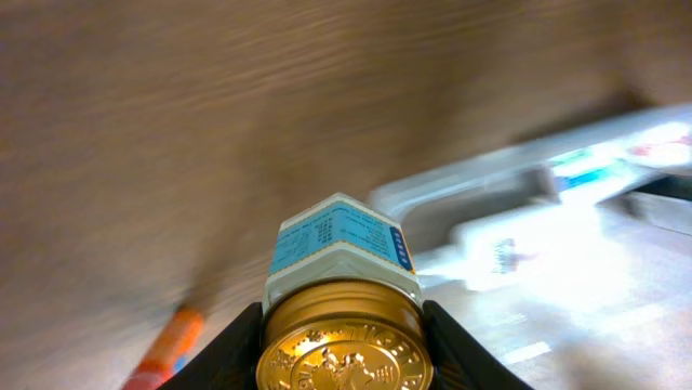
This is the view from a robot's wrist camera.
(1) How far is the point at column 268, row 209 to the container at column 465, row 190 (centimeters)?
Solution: approximately 17.7 centimeters
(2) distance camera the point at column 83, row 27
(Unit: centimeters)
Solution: approximately 26.4 centimeters
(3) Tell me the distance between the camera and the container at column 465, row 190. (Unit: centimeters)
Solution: approximately 32.0 centimeters
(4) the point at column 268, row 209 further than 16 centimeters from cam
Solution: yes
